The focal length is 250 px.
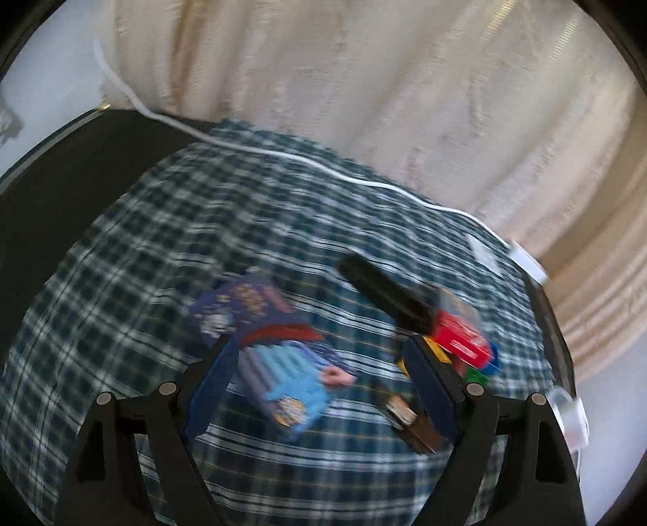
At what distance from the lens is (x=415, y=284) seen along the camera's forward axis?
0.259m

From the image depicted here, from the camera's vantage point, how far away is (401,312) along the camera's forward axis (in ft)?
0.696

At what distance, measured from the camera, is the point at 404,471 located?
0.425 ft

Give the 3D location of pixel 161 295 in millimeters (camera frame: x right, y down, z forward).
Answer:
(-114, 19, 154)

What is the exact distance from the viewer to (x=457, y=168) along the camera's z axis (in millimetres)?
363

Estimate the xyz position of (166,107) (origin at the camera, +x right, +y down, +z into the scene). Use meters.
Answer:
(-0.281, -0.301, 0.320)

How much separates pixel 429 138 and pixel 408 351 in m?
0.374

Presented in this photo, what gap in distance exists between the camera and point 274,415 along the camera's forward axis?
116 mm

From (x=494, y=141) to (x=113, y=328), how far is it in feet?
1.756

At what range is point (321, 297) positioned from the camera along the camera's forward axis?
0.205 meters

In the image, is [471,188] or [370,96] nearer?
[370,96]

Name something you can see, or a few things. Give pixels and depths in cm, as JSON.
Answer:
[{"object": "black bar", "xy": [388, 295], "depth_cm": 21.6}, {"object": "blue card packet", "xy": [279, 364], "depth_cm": 13.2}, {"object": "red box", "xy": [461, 340], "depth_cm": 17.6}]

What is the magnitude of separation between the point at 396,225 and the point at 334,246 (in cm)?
11.4

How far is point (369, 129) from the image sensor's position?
1.129 feet

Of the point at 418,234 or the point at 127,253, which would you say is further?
the point at 418,234

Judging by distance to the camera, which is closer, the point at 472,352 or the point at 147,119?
the point at 472,352

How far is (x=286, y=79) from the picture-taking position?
0.978 ft

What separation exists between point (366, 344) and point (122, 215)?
0.252 meters
